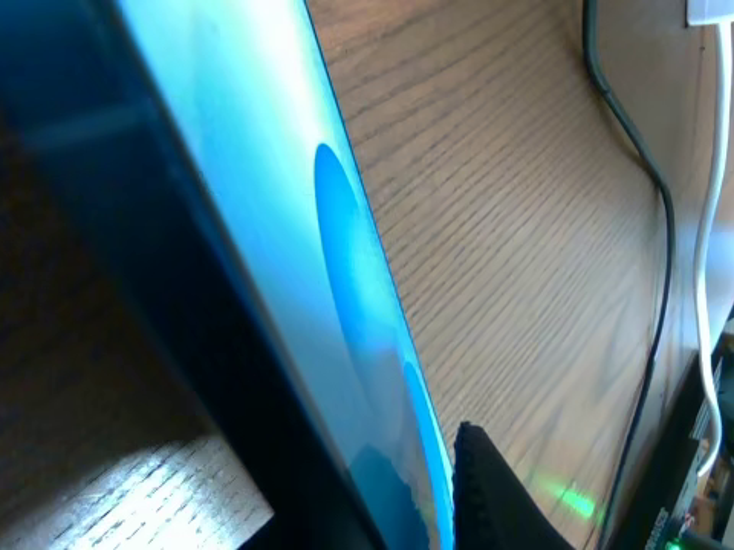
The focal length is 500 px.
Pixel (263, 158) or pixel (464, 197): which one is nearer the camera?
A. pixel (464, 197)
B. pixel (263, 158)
B
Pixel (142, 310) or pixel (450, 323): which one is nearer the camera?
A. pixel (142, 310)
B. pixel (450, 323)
A
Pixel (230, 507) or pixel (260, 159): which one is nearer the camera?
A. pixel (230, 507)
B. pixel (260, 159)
B
